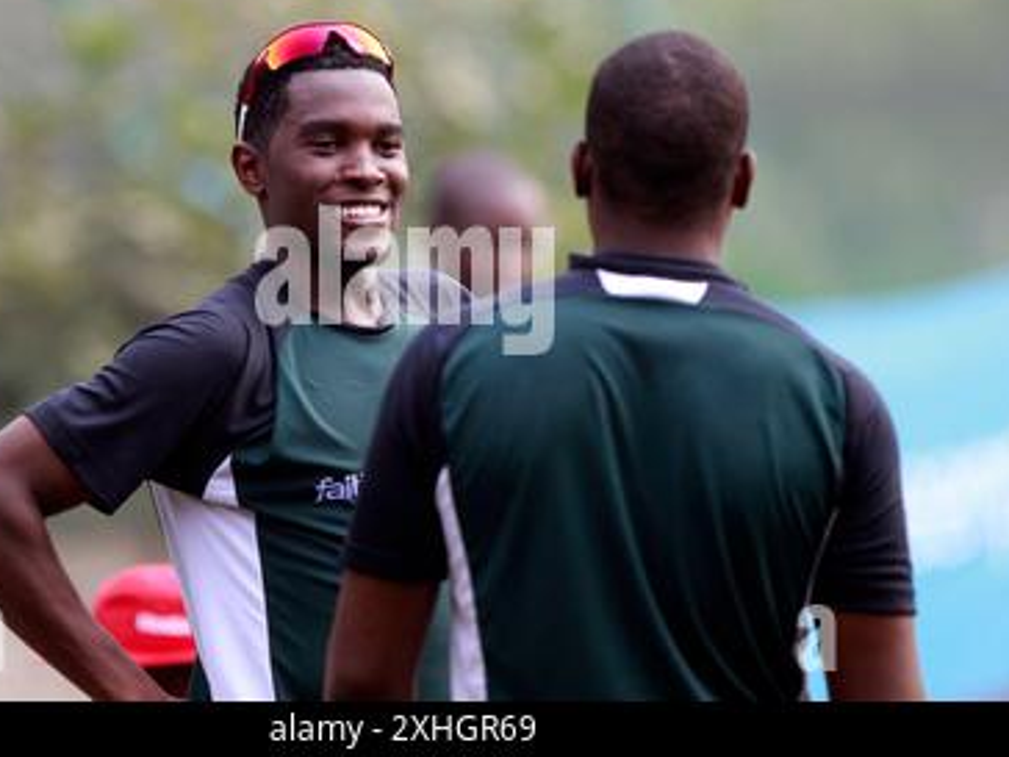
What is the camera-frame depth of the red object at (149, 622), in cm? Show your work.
Edges: (143, 563), (143, 668)
Physical span across the line of sight ≈ 20.4 cm
Apparent span = 668 − 563 = 105 px
Focal length ≈ 5480 px
Distance = focal length × physical span ÷ apparent span = 5480 × 20.4 ÷ 105 = 1064.7 cm
